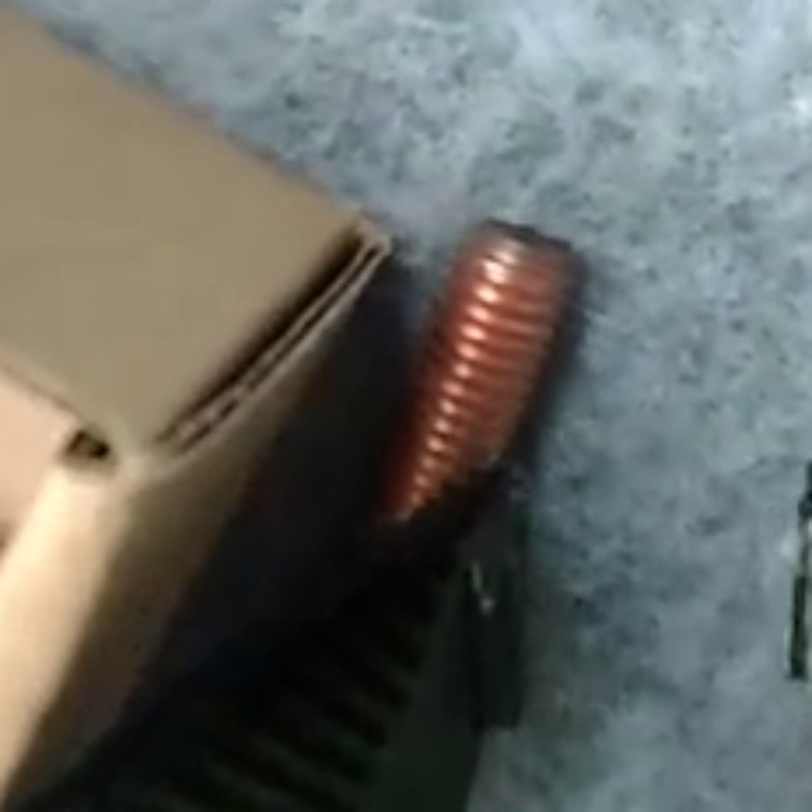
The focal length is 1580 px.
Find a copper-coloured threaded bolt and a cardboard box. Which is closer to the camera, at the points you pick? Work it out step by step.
Copper-coloured threaded bolt: pixel (505, 302), depth ≈ 11.8 cm
Cardboard box: pixel (61, 309), depth ≈ 8.7 cm
Compare the depths: 8.7 < 11.8
Closer: cardboard box
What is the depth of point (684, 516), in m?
0.13
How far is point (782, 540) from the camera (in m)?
0.13
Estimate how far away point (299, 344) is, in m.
0.10
